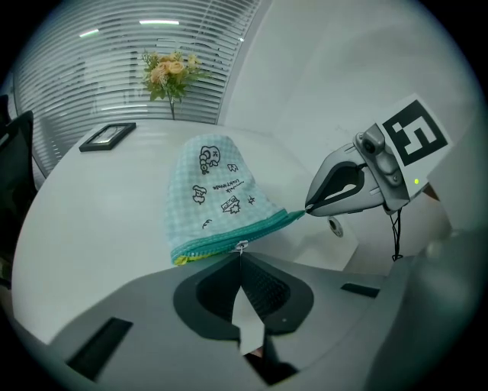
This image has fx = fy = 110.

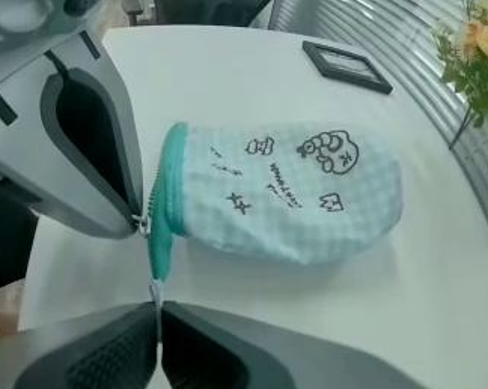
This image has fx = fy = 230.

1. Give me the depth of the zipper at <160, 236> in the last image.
~0.124 m
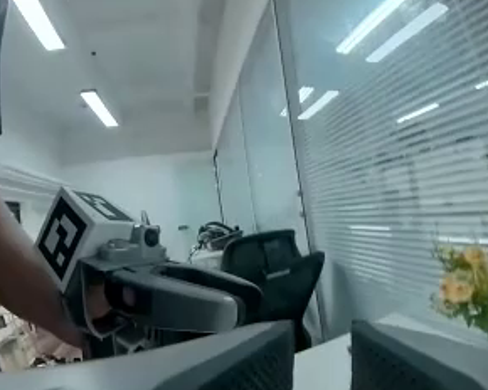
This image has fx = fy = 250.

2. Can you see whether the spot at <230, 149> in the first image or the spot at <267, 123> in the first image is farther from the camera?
the spot at <267, 123> in the first image
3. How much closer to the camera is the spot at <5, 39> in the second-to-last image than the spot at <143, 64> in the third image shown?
3.309 m
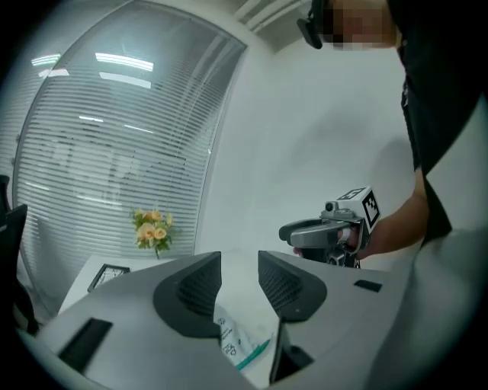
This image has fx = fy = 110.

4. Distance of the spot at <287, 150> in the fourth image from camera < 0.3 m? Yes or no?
no
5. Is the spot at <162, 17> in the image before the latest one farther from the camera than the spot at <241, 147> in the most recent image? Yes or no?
yes
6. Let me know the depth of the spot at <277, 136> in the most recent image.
~0.627 m
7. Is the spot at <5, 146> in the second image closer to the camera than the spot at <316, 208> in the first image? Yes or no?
yes
